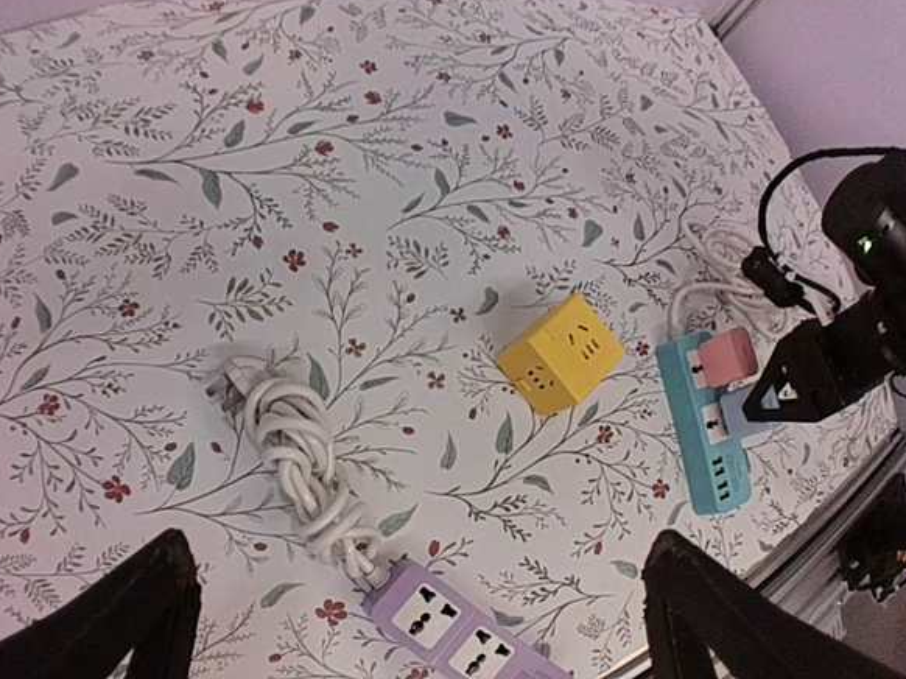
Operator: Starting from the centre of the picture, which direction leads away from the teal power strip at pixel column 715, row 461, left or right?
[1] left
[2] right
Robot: [1]
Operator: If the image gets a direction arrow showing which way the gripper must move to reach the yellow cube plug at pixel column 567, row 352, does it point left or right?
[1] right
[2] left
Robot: [1]
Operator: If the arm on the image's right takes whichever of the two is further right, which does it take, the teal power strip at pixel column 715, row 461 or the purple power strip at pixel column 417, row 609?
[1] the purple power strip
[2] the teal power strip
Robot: [2]
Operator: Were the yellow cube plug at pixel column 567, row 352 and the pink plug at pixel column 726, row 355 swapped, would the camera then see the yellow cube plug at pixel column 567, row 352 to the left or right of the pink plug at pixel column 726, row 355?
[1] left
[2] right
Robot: [2]
